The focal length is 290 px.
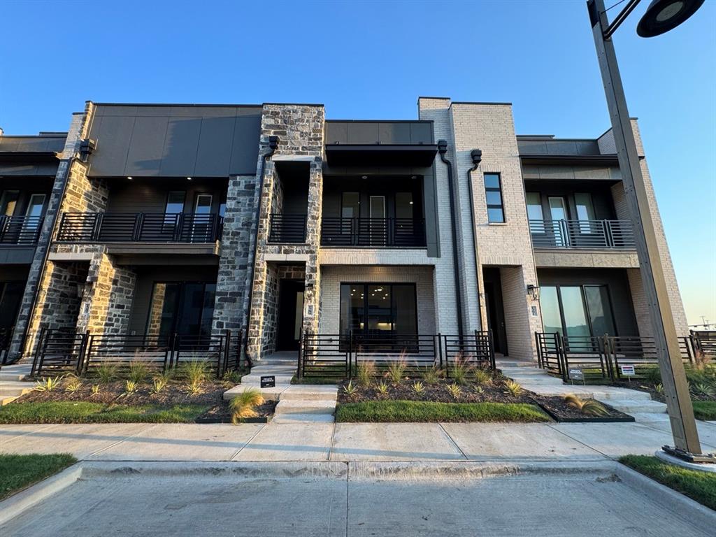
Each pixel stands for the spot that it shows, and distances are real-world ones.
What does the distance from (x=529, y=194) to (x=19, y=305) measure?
20228 millimetres

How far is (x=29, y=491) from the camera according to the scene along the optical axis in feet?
9.80

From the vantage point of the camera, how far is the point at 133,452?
13.3ft

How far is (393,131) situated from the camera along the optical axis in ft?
36.9

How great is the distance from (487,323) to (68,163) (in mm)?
15925

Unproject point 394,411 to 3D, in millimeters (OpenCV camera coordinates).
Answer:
(688, 2730, 5559)

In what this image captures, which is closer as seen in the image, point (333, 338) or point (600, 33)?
point (600, 33)

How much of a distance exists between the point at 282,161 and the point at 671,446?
11552 millimetres

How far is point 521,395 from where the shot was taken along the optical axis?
255 inches

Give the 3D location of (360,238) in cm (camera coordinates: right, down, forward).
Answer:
(10, -116, 1134)

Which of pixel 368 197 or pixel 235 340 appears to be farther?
pixel 368 197

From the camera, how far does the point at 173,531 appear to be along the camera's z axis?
255 centimetres

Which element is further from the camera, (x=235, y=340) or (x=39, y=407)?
(x=235, y=340)

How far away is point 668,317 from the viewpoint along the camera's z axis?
3625 mm

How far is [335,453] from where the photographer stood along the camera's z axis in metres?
3.99

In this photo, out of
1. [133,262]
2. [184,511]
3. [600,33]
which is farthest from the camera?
[133,262]

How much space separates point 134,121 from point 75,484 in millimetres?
12768

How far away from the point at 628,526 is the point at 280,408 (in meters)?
5.10

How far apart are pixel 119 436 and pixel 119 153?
11020 mm

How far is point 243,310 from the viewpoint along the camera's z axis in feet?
31.4

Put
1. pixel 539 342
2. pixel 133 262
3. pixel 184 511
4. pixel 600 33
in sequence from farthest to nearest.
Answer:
pixel 133 262
pixel 539 342
pixel 600 33
pixel 184 511

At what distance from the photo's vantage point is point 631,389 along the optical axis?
6723 millimetres

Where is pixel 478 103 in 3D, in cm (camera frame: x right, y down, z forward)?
(472, -644, 1139)
